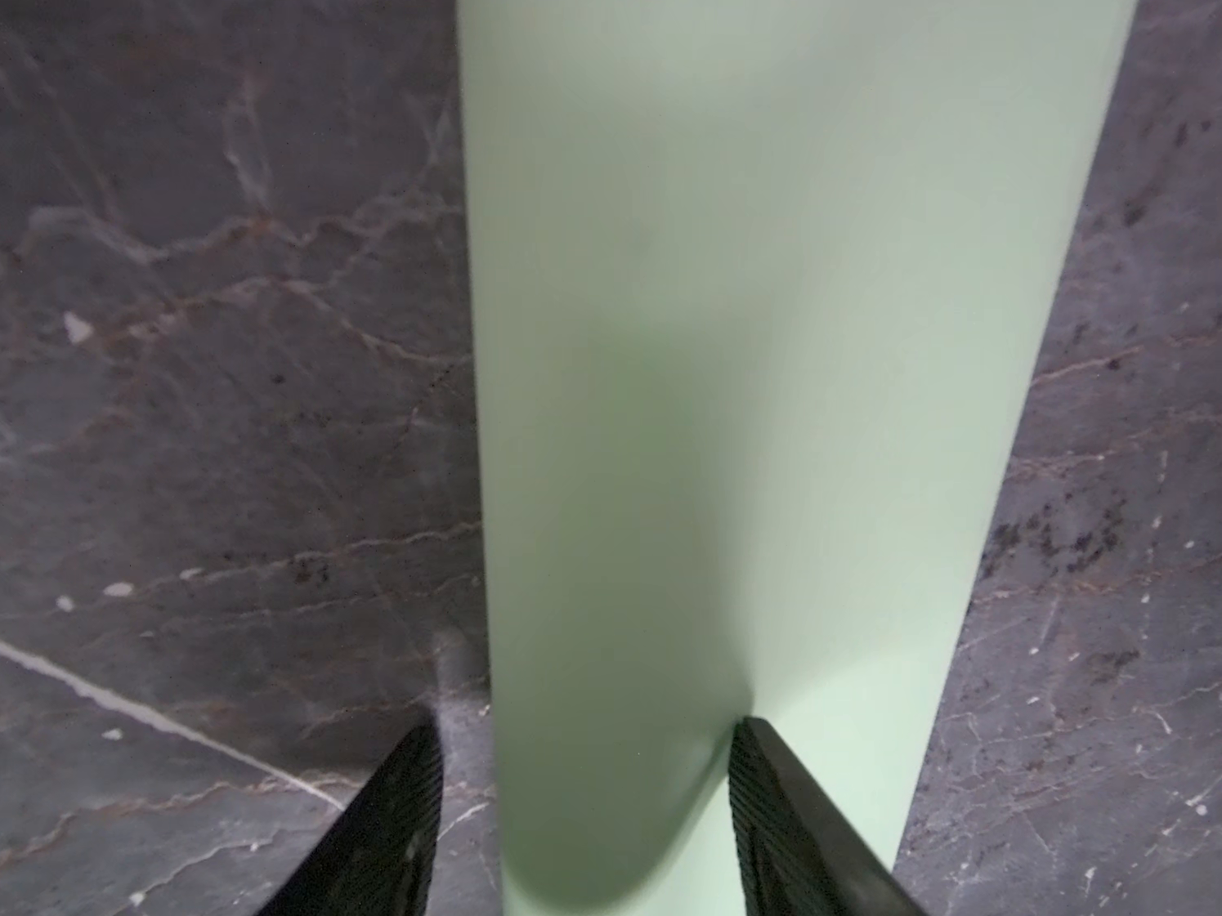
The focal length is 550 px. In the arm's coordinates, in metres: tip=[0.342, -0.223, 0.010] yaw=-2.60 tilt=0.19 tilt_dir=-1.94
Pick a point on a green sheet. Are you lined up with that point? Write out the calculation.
Green sheet: pixel (672, 503)
Where the gripper would land: (577, 743)
Gap right in the image ≈ 0.015 m
Gap up in the image ≈ 0.043 m
Image right, in the arm's axes = (cos(yaw), sin(yaw)) = (cos(-2.60), sin(-2.60)) = (-0.857, -0.516)
Image up, in the arm's axes = (-sin(yaw), cos(yaw)) = (0.516, -0.857)
Move = gap right * image right + gap up * image up = 0.015 * (-0.857, -0.516) + 0.043 * (0.516, -0.857) = (0.009, -0.045) m
New position = tip + move = (0.342, -0.223) + (0.009, -0.045) = (0.351, -0.268) m
Distance to move = sqrt(0.009^2 + (-0.045)^2) = 0.046 m
Lined up (within 0.02 m)? 0.046 >= 0.02, so no
